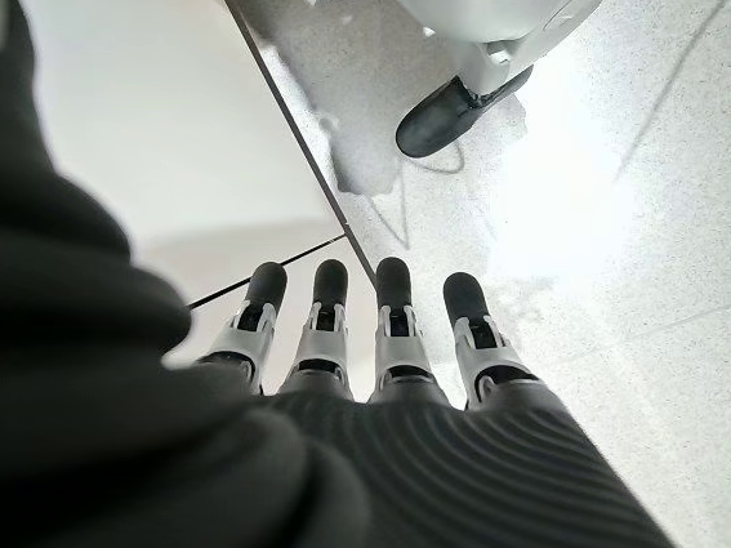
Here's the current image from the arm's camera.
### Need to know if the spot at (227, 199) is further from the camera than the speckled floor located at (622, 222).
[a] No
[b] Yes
a

